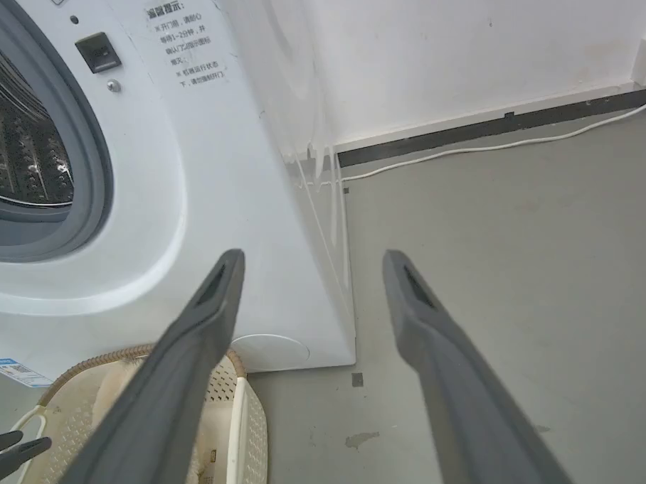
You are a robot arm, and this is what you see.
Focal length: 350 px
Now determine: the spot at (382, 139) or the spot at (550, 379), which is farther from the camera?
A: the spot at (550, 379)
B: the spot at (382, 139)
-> B
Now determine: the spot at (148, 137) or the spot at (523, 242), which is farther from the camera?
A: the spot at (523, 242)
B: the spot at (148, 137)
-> A
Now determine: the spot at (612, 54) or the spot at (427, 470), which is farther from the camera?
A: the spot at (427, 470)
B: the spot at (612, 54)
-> B
